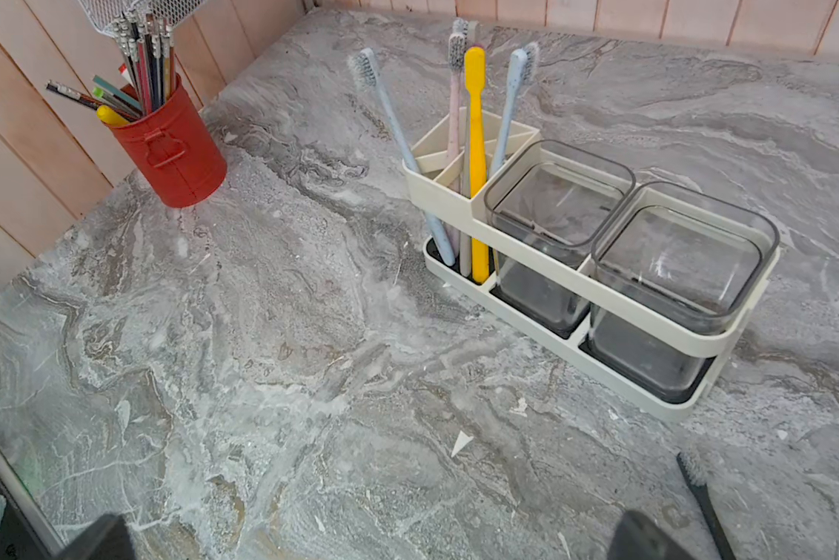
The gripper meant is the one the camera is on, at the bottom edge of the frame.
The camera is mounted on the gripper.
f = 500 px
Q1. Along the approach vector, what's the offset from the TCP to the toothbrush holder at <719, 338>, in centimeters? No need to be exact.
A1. About 15 cm.

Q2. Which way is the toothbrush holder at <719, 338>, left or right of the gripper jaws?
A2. Right!

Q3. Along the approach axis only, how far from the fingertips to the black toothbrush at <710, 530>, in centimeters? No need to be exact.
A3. About 14 cm.

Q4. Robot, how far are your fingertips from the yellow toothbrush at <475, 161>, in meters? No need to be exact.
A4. The gap is 0.29 m.

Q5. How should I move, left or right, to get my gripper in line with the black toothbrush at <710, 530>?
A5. I'm going with right.

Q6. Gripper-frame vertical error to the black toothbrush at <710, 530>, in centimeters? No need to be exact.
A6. For the arm to point straight at the black toothbrush at <710, 530>, its up/down shift in the end effector's frame is 18 cm down.

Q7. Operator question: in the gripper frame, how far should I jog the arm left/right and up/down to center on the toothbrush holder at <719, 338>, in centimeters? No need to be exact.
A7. The gripper should go 18 cm right and 6 cm down.

